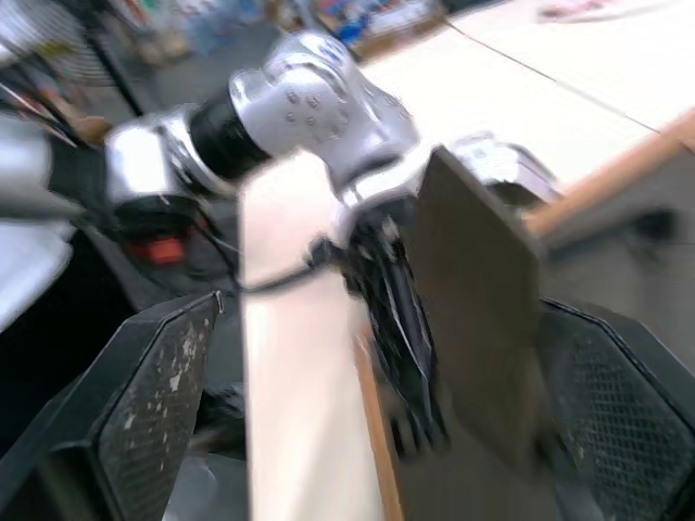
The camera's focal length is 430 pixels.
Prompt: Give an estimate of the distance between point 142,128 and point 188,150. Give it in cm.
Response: That's roughly 4.3 cm.

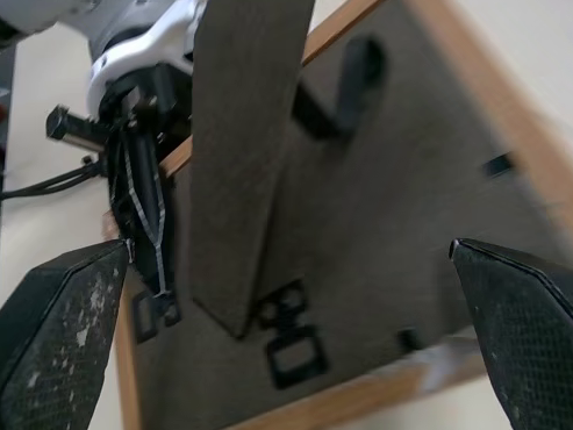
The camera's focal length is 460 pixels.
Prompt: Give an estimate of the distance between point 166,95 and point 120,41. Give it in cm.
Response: That's roughly 6.5 cm.

